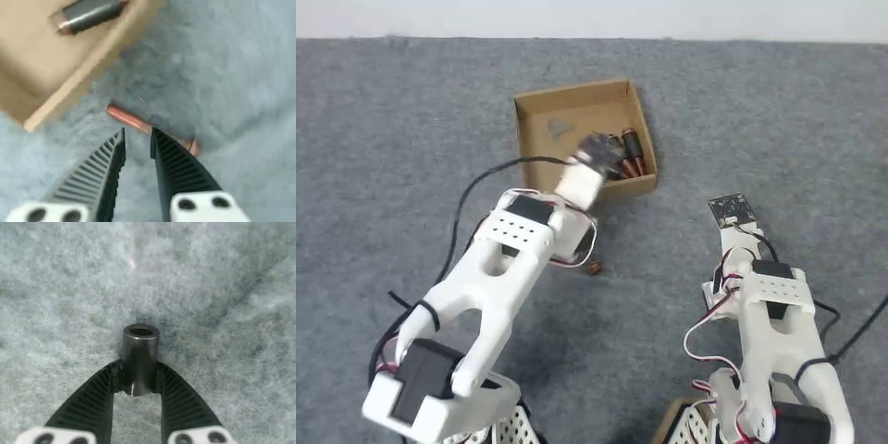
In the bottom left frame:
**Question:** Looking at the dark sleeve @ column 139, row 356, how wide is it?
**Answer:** About 19 mm

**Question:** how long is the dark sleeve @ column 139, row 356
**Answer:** About 39 mm

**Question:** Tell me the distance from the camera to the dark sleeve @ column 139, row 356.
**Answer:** About 102 mm

